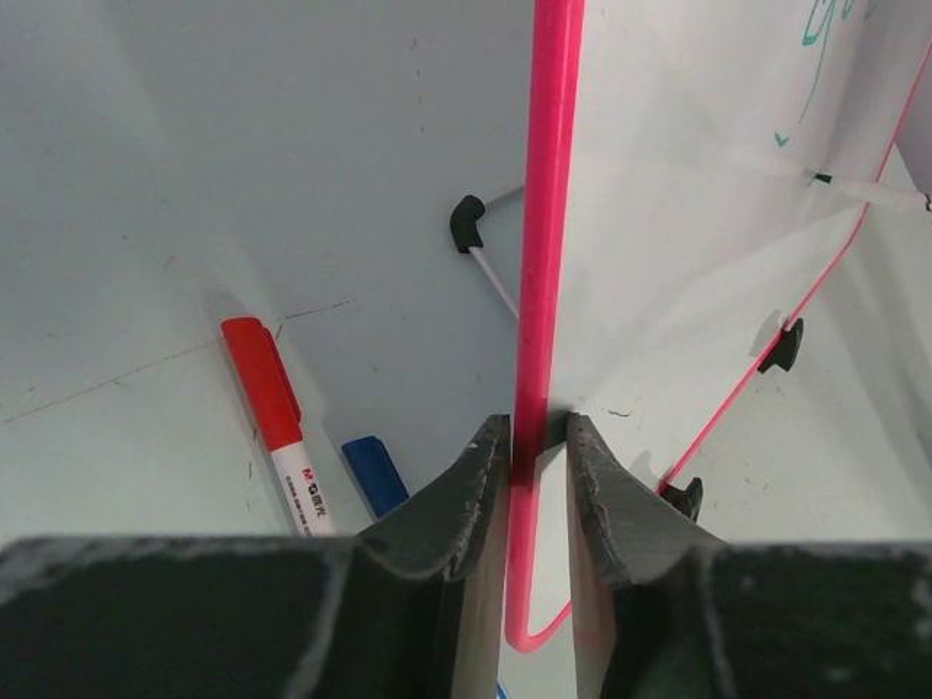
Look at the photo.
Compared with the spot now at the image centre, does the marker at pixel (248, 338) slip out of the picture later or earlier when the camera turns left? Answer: Later
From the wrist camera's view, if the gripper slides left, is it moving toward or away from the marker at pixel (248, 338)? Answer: Toward
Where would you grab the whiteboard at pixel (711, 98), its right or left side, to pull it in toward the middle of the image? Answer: Left
